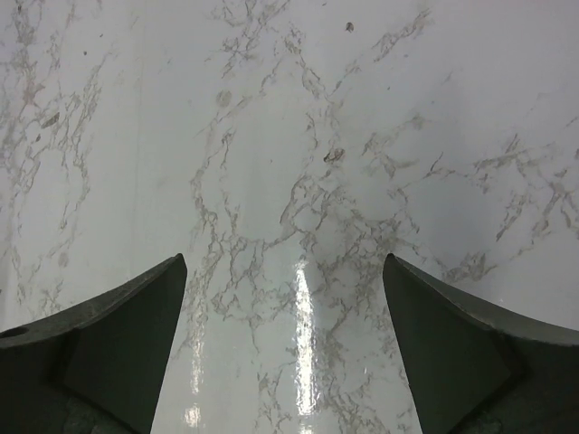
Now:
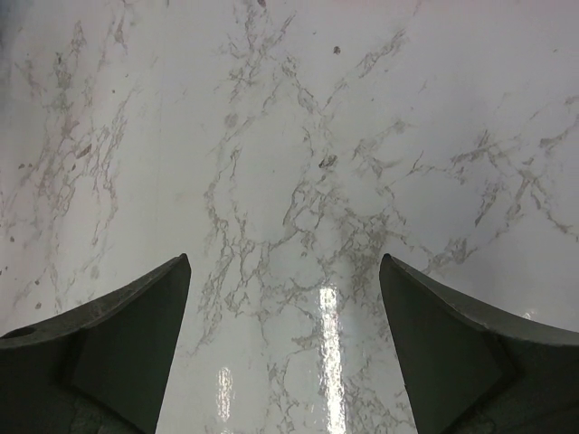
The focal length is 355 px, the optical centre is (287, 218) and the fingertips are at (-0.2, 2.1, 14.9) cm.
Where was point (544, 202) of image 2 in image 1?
[575, 220]
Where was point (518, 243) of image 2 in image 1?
[544, 263]
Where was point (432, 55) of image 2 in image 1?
[460, 43]
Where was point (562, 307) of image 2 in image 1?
out of view
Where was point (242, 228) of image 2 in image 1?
[234, 223]
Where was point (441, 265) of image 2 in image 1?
[456, 280]
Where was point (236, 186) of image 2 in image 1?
[228, 175]
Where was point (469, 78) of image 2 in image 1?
[500, 73]
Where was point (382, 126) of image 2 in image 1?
[397, 120]
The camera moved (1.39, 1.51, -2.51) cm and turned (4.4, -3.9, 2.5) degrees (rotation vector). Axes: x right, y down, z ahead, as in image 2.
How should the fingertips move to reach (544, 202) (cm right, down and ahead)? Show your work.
In image 1: (575, 220)
Lens distortion: small
With the camera's turn undone = (575, 220) rotated by (-4.4, 3.9, -2.5) degrees = (619, 234)
Disparity in x = 619 − 544 = 75 px
Pixels from centre = 619 − 287 = 332 px
Depth = (focal length × move right − pixels from centre × move ahead) ÷ disparity = (355 × 1.39 − 332 × (-2.51)) ÷ 75 = (493.45 − (-833.32)) ÷ 75 = 1326.77 ÷ 75 = 17.7 cm
Right of the camera ≈ 13.0 cm
Down from the camera ≈ -0.8 cm
From the fingertips = (right, down, depth) − fingertips = (13.0, -0.8, 17.7) − (-0.2, 2.1, 14.9) = (13.2, -2.9, 2.8) cm
Would closing now pinch that exact spot? no
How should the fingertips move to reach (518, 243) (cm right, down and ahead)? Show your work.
In image 1: (544, 263)
Lens distortion: small
With the camera's turn undone = (544, 263) rotated by (-4.4, 3.9, -2.5) degrees = (589, 282)
Disparity in x = 589 − 518 = 71 px
Pixels from centre = 589 − 287 = 302 px
Depth = (focal length × move right − pixels from centre × move ahead) ÷ disparity = (355 × 1.39 − 302 × (-2.51)) ÷ 71 = (493.45 − (-758.02)) ÷ 71 = 1251.47 ÷ 71 = 17.6 cm
Right of the camera ≈ 11.6 cm
Down from the camera ≈ 1.3 cm
From the fingertips = (right, down, depth) − fingertips = (11.6, 1.3, 17.6) − (-0.2, 2.1, 14.9) = (11.8, -0.8, 2.7) cm
Would closing now pinch that exact spot? no
